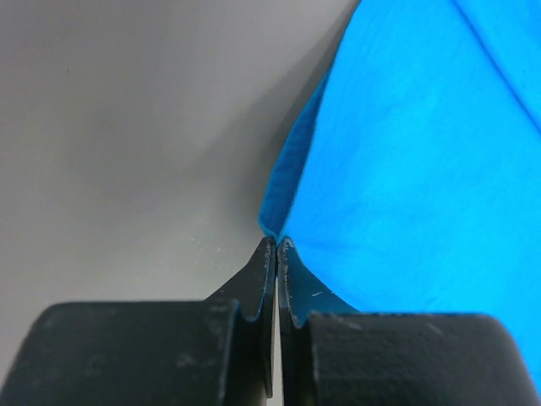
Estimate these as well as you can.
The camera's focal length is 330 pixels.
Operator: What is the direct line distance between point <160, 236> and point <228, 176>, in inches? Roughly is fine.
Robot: 2
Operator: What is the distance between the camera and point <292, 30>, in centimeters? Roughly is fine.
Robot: 19
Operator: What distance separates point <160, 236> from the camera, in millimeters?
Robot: 179
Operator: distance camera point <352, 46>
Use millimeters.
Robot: 202
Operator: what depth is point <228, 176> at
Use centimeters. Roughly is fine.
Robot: 19
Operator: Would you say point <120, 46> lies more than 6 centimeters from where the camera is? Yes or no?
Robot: yes
